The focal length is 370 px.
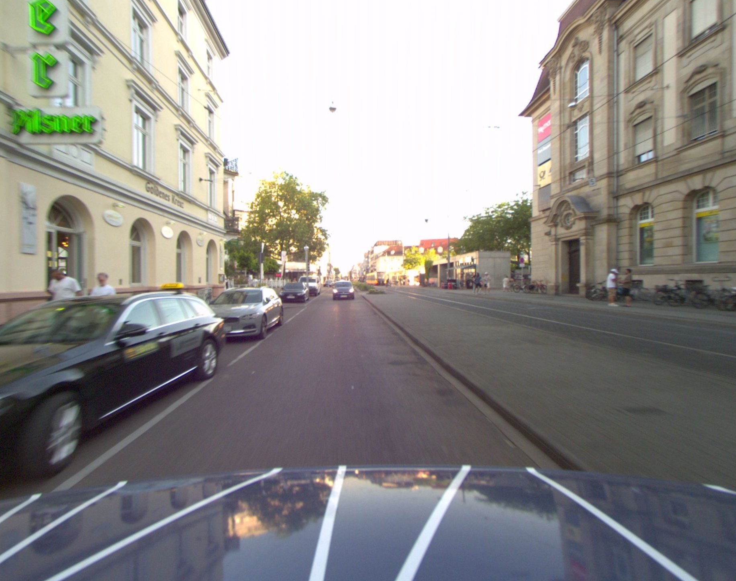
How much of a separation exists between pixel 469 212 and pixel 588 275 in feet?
127

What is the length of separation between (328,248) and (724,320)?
50302 mm

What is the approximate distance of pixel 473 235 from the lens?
58827 millimetres

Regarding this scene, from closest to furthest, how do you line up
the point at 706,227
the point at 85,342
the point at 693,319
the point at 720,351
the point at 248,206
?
the point at 85,342, the point at 720,351, the point at 693,319, the point at 706,227, the point at 248,206

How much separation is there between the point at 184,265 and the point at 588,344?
646 inches

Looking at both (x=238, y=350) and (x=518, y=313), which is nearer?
(x=238, y=350)

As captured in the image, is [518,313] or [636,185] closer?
[518,313]

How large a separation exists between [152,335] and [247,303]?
8131 millimetres

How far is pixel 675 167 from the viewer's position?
19.6 meters

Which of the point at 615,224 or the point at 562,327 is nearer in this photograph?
the point at 562,327

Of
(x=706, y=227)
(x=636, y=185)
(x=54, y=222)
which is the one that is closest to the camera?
(x=54, y=222)

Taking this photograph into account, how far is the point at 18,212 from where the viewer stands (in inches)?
302

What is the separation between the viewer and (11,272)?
24.9 ft

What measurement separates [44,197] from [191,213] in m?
8.72

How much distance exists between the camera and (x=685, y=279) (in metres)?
18.8

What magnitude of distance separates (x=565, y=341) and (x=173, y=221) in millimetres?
15049

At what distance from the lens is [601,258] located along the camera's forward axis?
24.0m

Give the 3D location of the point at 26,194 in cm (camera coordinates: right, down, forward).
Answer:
(-790, -221, 787)

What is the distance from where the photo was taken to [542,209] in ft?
108

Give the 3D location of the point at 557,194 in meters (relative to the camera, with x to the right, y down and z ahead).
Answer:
(14.20, -7.24, 28.67)

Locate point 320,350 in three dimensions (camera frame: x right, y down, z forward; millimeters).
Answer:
(-1202, 1452, 8908)

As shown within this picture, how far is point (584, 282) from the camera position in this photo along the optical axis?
24.9m

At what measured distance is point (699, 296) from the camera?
16005 mm
